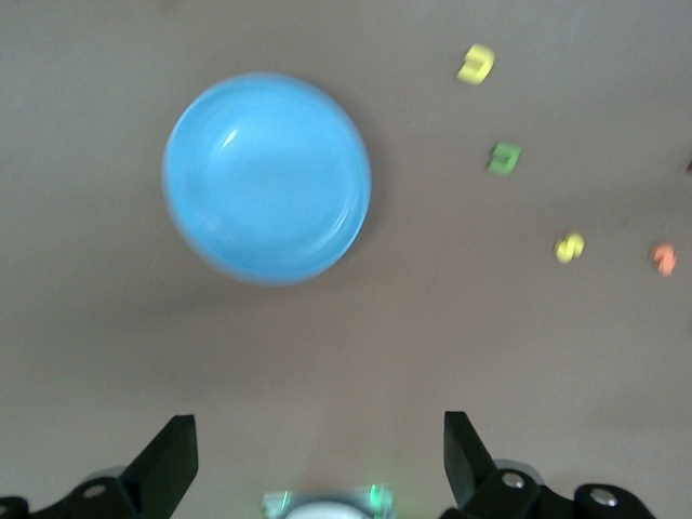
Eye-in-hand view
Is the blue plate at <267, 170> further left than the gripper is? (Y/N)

Y

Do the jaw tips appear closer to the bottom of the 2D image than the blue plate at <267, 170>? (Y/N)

Y

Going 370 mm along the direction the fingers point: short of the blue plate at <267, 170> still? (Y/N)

N

